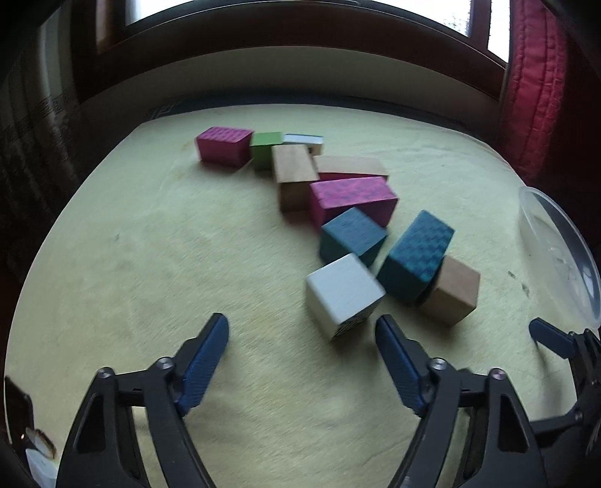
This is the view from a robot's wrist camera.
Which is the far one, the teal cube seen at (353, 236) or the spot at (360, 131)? the spot at (360, 131)
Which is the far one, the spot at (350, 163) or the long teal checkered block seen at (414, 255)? the spot at (350, 163)
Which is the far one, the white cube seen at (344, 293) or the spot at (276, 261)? the spot at (276, 261)
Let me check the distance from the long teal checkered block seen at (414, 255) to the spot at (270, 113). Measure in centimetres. approximately 31.0 centimetres
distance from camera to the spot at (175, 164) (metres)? approximately 0.225 metres
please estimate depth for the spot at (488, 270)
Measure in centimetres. approximately 15.1 centimetres
